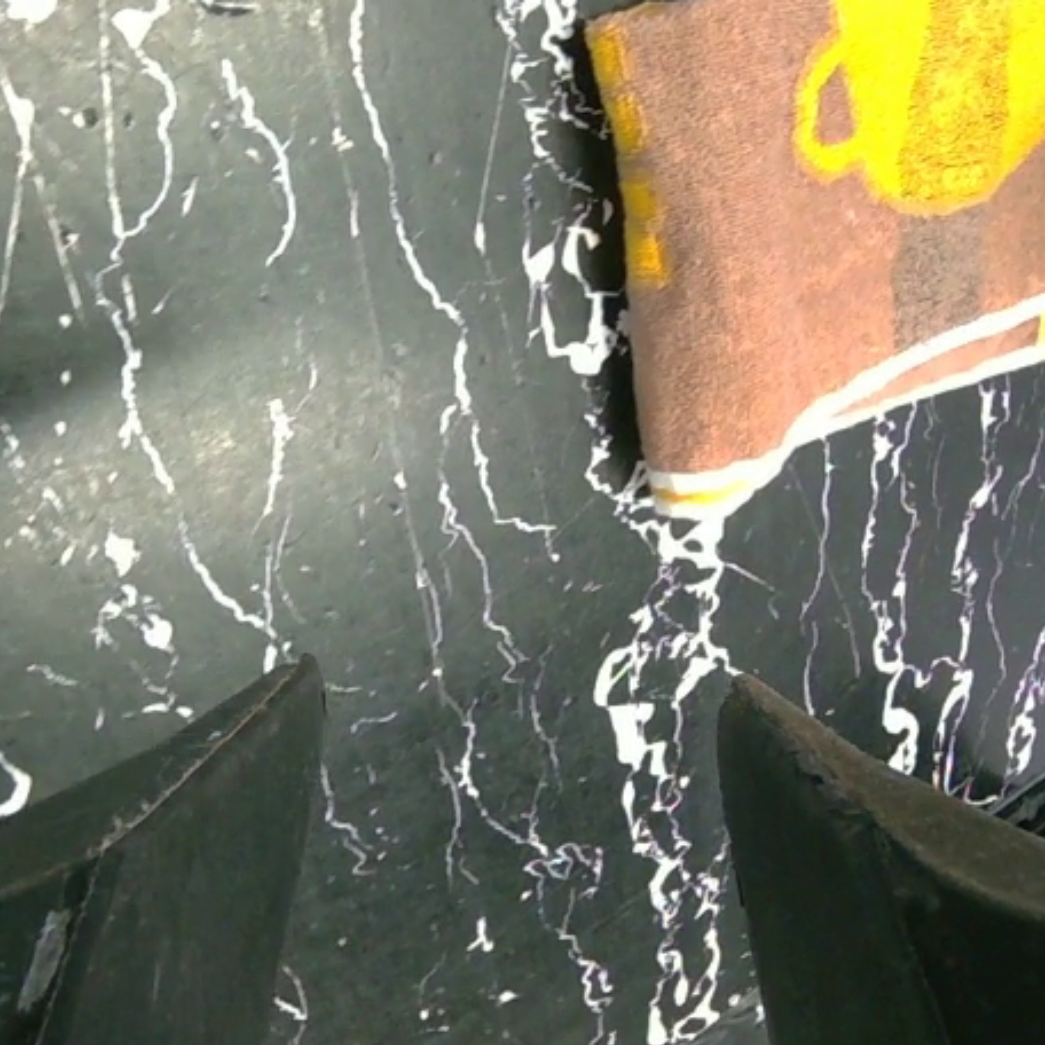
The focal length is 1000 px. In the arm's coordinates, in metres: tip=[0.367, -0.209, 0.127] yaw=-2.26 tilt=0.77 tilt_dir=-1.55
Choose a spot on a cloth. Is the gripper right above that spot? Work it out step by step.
Cloth: at (885, 193)
Where the gripper would land: (248, 493)
Error right in the image ≈ 0.190 m
Error up in the image ≈ 0.061 m
Image right, in the arm's axes = (cos(yaw), sin(yaw)) = (cos(-2.26), sin(-2.26)) = (-0.636, -0.772)
Image up, in the arm's axes = (-sin(yaw), cos(yaw)) = (0.772, -0.636)
Move = error right · image right + error up · image up = 0.190 · (-0.636, -0.772) + 0.061 · (0.772, -0.636) = (-0.074, -0.185) m
Target = tip + move = (0.367, -0.209) + (-0.074, -0.185) = (0.293, -0.394) m
Distance to move = √((-0.074)² + (-0.185)²) = 0.199 m
Lined up (within 0.02 m)? 0.199 ≥ 0.02, so no
